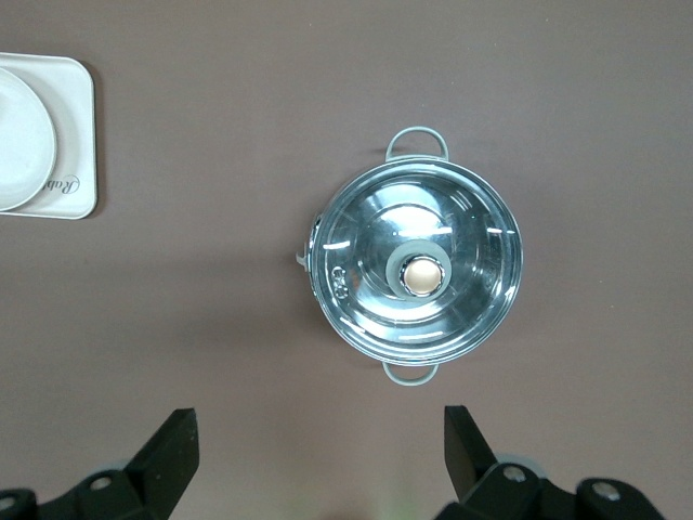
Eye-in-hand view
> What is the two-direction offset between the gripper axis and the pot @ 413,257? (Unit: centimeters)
Go 7.9 centimeters right and 3.3 centimeters up.
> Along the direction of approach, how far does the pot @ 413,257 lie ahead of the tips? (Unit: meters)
I'd say 0.271 meters.
